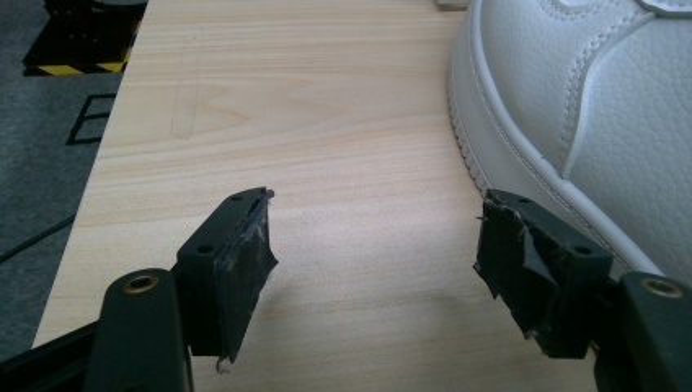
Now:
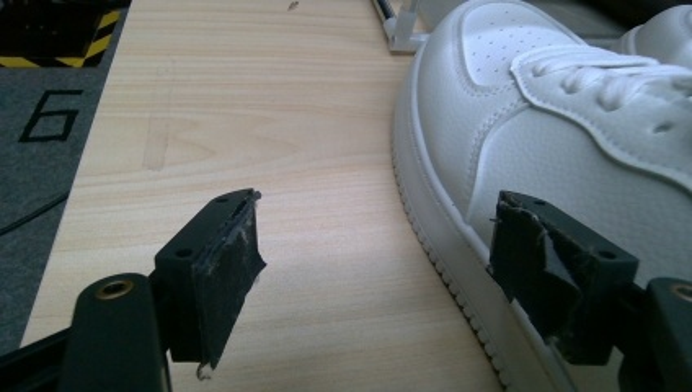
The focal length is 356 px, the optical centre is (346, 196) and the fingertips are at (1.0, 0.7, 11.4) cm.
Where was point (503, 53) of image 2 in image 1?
out of view
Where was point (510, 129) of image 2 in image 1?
[626, 50]
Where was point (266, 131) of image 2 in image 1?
[304, 94]
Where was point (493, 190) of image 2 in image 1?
[603, 130]
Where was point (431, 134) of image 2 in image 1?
[506, 77]
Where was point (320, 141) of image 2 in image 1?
[365, 103]
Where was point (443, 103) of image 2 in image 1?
[521, 37]
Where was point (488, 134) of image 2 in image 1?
[593, 61]
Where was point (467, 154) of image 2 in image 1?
[563, 90]
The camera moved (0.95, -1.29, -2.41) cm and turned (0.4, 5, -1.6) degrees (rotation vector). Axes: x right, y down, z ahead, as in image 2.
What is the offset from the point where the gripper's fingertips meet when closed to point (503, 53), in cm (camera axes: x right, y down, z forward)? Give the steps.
Same point in image 1: out of view, so can't triangulate
Depth by eye ~ 14.7 cm
Right of the camera ~ 6.6 cm
Down from the camera ~ -6.0 cm
Offset = (right, down, depth) - fingertips = (6.6, -6.0, 14.7) - (1.0, 0.7, 11.4) = (5.6, -6.7, 3.3) cm
Would the fingertips close on that exact spot? no
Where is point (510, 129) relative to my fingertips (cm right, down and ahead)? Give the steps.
Same point in image 1: (626, 50)
Lens distortion: small
Corrected for the turn = (626, 50) rotated by (-0.4, -5, 1.6) degrees = (582, 69)
Shift in x = 582 - 510 = 72 px
Pixels from centre = 582 - 346 = 236 px
Depth = (focal length * move right - pixels from centre * move ahead) / shift = (356 * 0.95 - 236 * (-2.41)) / 72 = (338.2 - (-568.76)) / 72 = 906.96 / 72 = 12.6 cm
Right of the camera = (x - centre x) * depth / focal length = (510 - 346) * 12.6 / 356 = 5.8 cm
Down from the camera = (y - centre y) * depth / focal length = (129 - 196) * 12.6 / 356 = -2.4 cm
Offset = (right, down, depth) - fingertips = (5.8, -2.4, 12.6) - (1.0, 0.7, 11.4) = (4.8, -3.1, 1.2) cm
Would the fingertips close on that exact spot? no
